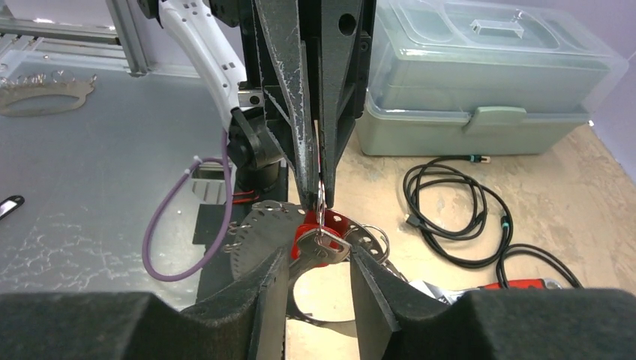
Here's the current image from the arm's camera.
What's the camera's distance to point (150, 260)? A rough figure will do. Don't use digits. Forty-two centimetres
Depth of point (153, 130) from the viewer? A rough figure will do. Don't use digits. Fifty-six centimetres
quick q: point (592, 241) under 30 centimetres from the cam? No
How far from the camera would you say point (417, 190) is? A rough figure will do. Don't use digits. Fifty-five centimetres
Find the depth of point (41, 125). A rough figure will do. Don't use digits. Fifty-three centimetres
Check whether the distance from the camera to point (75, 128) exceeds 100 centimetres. No
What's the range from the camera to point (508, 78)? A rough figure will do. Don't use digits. Forty-nine centimetres
